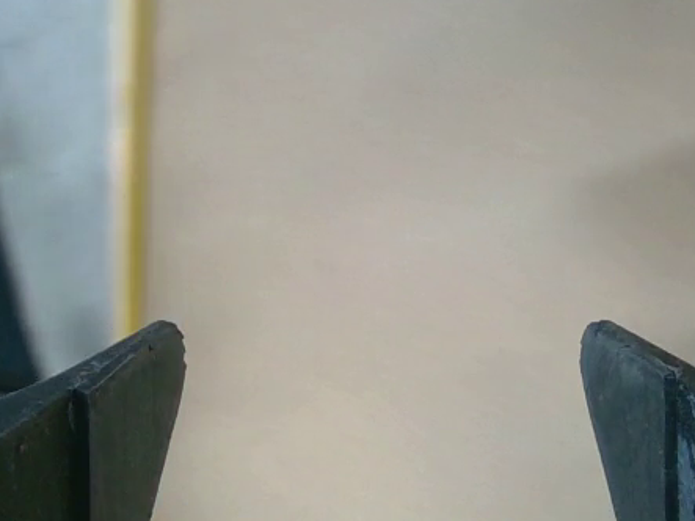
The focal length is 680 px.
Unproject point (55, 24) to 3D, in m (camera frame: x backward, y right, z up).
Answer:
(-0.382, -0.159, 0.129)

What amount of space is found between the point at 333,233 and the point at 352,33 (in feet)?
0.251

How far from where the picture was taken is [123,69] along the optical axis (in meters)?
0.344

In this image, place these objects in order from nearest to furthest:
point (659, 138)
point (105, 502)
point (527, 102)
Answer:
1. point (105, 502)
2. point (659, 138)
3. point (527, 102)

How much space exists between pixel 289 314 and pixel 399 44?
0.125 meters

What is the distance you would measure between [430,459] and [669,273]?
119mm

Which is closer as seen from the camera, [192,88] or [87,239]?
[192,88]

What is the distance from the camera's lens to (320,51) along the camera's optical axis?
0.261 metres

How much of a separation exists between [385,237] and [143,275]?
17.0 cm

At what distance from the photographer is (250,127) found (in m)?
0.294

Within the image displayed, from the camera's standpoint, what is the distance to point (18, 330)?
0.500 m

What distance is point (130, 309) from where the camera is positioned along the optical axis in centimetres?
37.2

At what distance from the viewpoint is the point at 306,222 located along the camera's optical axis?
0.931 feet

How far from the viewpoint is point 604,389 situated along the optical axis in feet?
0.434

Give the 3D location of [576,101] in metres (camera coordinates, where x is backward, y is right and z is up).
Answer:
(-0.200, 0.069, 0.048)

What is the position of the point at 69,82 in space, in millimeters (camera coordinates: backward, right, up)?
(-385, -153, 98)

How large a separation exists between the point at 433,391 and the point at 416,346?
1.8 cm

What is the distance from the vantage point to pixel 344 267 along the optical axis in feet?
0.904

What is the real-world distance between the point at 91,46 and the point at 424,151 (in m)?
0.215

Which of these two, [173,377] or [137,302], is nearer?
[173,377]

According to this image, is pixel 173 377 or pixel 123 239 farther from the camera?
pixel 123 239

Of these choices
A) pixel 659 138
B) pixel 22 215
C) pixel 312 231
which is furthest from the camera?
pixel 22 215

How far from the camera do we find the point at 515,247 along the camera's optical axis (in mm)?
224
